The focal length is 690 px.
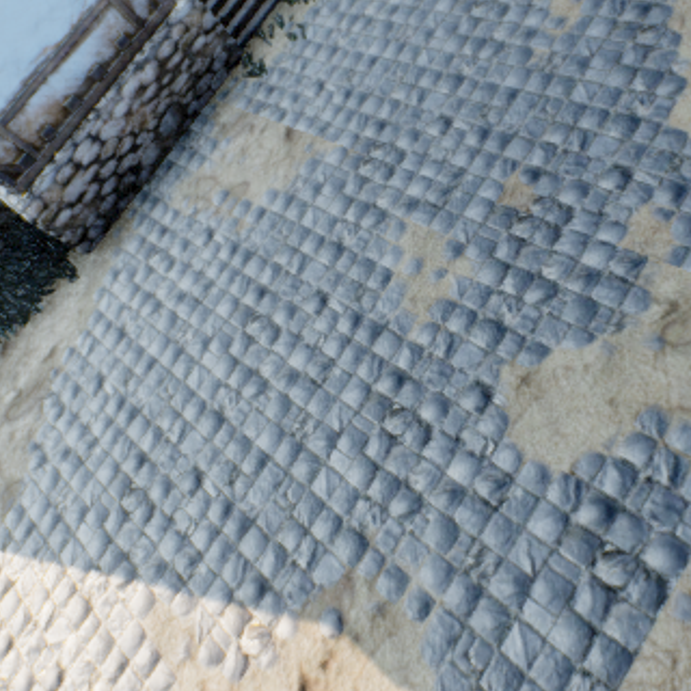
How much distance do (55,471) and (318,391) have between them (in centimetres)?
322

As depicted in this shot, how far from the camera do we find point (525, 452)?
16.7 feet

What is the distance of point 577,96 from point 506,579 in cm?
425

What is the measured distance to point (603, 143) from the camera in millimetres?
5746

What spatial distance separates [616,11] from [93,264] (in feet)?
21.9

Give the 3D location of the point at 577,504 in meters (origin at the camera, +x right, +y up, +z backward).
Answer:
(1.63, -1.08, -4.76)

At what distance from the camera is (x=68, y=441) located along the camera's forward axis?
305 inches

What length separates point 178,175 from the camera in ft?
28.7

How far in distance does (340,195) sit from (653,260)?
10.8 ft

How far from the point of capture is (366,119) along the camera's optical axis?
7414 millimetres

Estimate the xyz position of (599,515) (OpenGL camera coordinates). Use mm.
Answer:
(1743, -1130, -4665)

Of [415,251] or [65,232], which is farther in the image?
[65,232]

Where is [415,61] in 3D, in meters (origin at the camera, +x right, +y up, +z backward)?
(0.80, 3.18, -7.38)

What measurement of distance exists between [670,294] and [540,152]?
6.19 feet

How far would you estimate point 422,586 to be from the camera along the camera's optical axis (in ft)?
16.8

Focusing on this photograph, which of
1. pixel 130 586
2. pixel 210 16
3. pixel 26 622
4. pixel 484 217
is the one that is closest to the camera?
pixel 484 217

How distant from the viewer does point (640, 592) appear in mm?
4369

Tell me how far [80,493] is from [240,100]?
16.3 ft

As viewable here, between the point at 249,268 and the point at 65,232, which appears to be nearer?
the point at 249,268

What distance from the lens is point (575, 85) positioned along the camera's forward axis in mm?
6142

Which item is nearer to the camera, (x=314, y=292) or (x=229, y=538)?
(x=229, y=538)

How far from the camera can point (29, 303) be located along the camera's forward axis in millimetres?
8970

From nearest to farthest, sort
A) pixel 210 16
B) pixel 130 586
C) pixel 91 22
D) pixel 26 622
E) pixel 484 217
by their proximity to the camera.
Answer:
pixel 484 217, pixel 130 586, pixel 26 622, pixel 91 22, pixel 210 16
